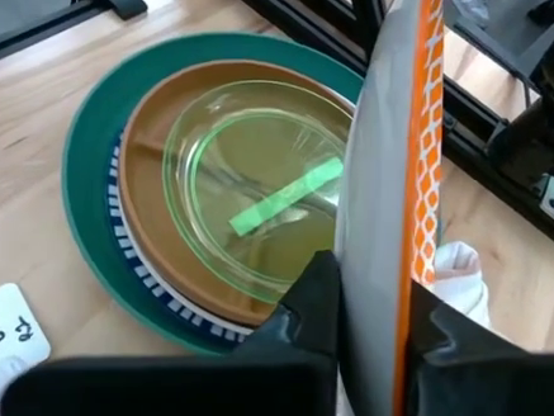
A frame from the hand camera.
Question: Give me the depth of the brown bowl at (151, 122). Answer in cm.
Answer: ~25.4 cm.

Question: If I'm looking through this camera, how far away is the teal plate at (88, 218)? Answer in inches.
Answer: ~9.0 in.

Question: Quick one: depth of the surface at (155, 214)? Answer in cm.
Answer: ~23.7 cm.

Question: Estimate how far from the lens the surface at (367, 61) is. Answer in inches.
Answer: ~15.0 in.

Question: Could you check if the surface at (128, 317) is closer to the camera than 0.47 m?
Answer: Yes.

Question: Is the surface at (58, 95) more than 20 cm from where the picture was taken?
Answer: Yes.

